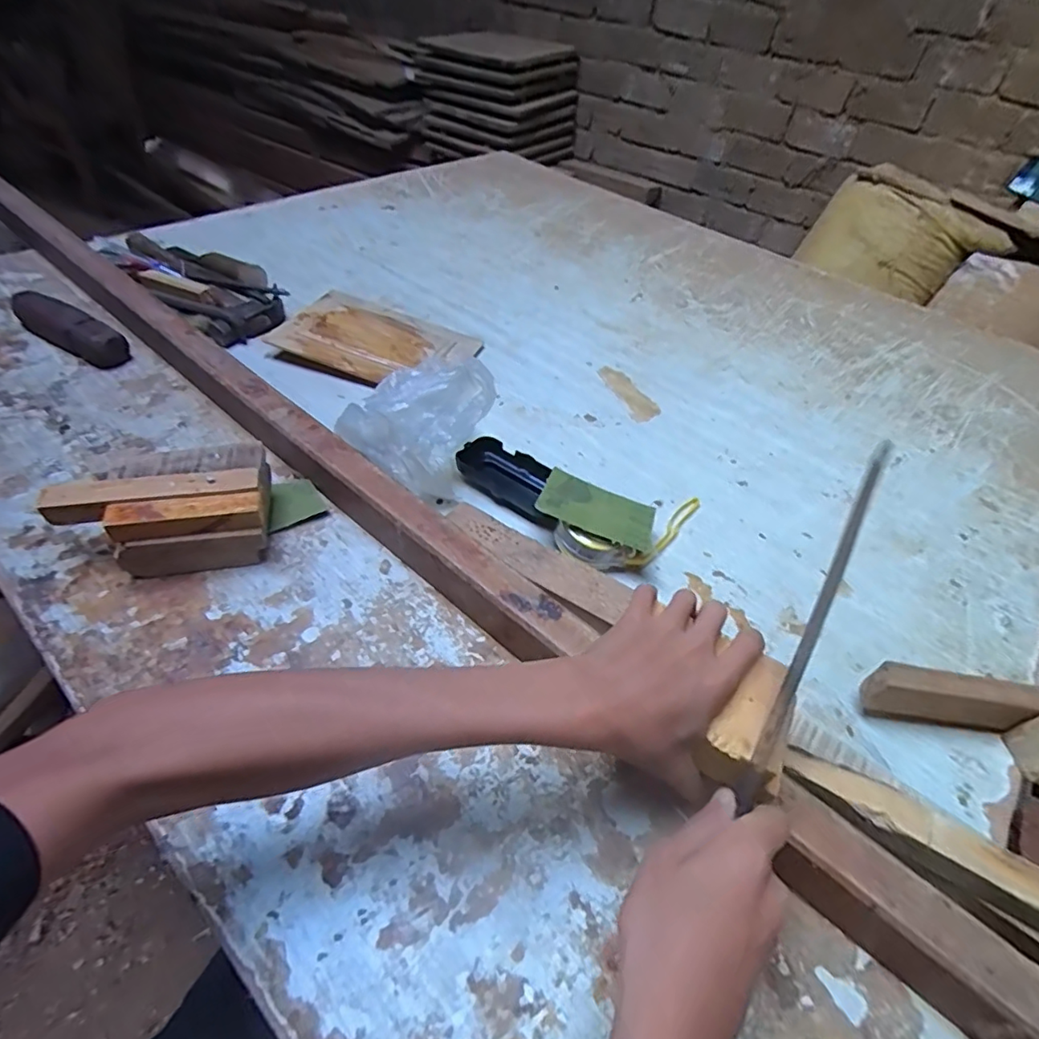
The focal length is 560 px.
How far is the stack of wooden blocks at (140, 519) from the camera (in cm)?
45.0
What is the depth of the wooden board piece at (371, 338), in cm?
68.2
